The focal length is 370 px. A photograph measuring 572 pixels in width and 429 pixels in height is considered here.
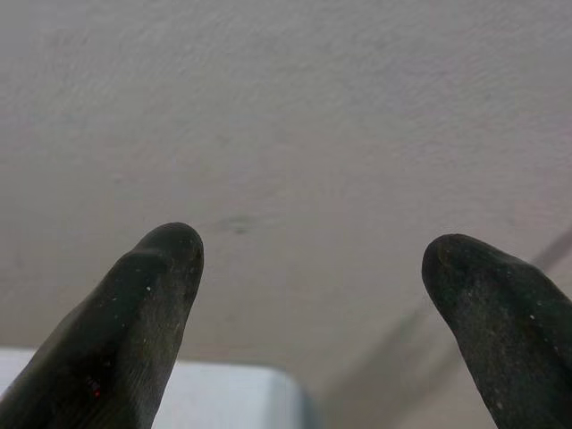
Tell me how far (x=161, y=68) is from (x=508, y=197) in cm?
23.6

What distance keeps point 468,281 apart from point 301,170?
0.167 m

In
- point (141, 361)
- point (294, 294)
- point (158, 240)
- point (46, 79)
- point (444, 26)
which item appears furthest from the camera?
point (294, 294)

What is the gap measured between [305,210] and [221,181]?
6.3cm

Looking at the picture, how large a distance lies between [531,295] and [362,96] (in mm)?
163

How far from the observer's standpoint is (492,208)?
25.2 centimetres

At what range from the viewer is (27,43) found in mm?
200

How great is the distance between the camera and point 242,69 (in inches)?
8.02

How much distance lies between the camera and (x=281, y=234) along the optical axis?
0.280 metres

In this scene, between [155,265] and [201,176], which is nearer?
[155,265]

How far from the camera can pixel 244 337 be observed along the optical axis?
369mm

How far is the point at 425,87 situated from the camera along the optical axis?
203 mm

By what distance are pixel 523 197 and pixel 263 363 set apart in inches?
11.67

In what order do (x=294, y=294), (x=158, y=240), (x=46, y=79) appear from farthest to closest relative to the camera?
(x=294, y=294)
(x=46, y=79)
(x=158, y=240)

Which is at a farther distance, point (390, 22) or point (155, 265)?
point (390, 22)

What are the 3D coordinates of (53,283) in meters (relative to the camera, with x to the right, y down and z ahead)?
(-0.211, 0.063, 0.327)

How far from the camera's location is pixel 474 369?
0.259 feet

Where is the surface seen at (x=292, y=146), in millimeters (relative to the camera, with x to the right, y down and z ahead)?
(3, -43, 232)

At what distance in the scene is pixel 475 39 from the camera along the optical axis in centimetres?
18.7

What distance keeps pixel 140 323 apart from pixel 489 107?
218 millimetres

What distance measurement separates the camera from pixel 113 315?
2.39 inches

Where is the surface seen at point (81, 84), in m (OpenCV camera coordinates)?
(-0.121, -0.076, 0.213)

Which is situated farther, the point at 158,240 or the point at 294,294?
the point at 294,294
